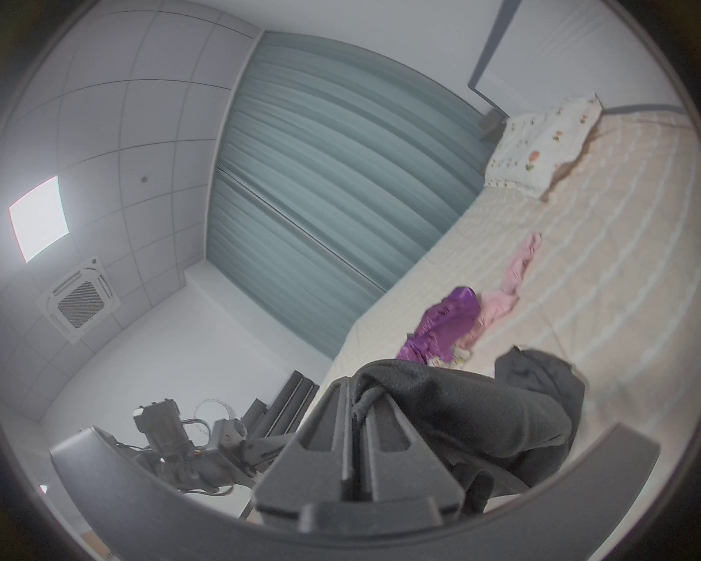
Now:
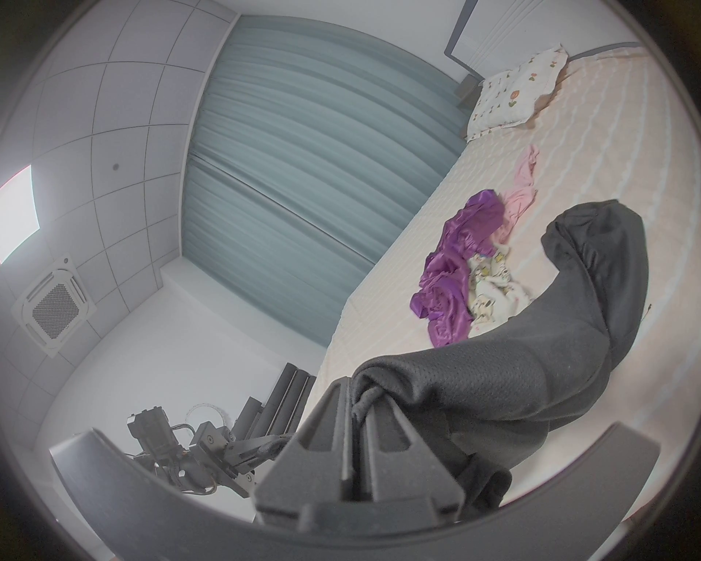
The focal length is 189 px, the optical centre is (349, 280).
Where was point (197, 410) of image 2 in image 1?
[206, 405]
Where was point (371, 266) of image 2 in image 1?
[380, 293]
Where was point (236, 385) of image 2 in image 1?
[244, 385]
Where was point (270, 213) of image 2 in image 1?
[289, 233]
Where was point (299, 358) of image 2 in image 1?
[307, 367]
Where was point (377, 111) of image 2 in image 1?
[396, 143]
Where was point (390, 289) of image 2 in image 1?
[385, 335]
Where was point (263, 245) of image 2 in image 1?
[281, 260]
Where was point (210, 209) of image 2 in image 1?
[234, 221]
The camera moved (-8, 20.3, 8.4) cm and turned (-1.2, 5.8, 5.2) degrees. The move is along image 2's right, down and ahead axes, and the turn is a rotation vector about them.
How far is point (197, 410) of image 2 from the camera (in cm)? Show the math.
In image 1: (206, 405)
Lens distortion: too large to triangulate
Estimated depth: about 159.9 cm
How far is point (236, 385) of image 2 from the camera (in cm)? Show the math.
In image 1: (244, 385)
Lens distortion: too large to triangulate
Estimated depth: about 204.1 cm
